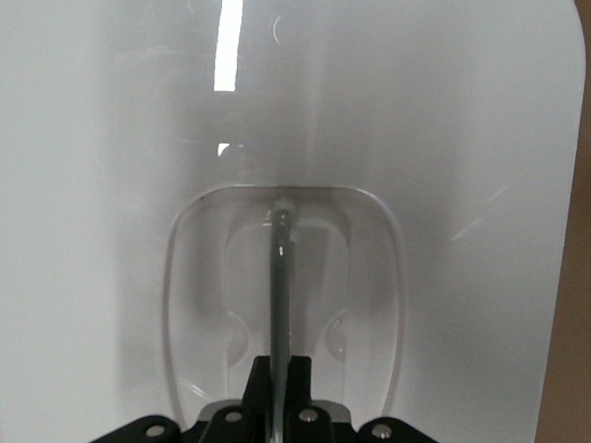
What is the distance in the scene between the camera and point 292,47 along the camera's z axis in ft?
0.585

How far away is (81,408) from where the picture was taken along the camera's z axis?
196 millimetres

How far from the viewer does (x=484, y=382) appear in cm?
21.3

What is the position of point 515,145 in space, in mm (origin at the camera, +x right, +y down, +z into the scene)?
(96, -33, 189)

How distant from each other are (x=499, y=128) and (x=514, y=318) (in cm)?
9.0

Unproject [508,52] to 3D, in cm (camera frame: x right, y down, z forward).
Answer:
(8.8, -7.0, 17.8)

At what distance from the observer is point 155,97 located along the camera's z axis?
0.180 metres

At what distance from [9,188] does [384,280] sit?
16.1cm

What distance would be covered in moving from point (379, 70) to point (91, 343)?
169mm

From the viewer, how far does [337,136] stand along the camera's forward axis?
19.2 centimetres

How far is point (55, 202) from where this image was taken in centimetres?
17.9

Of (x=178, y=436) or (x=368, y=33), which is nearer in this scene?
(x=178, y=436)

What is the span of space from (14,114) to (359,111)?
13.4 cm

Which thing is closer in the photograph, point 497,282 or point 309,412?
point 309,412

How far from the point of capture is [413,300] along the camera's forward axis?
0.207 meters

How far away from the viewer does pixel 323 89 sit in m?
0.184

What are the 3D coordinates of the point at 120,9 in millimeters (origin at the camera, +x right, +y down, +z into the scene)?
(-66, -80, 166)

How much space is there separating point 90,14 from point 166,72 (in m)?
0.033

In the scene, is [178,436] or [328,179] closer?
[178,436]

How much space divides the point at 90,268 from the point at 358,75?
139mm

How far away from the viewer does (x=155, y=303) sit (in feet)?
0.656
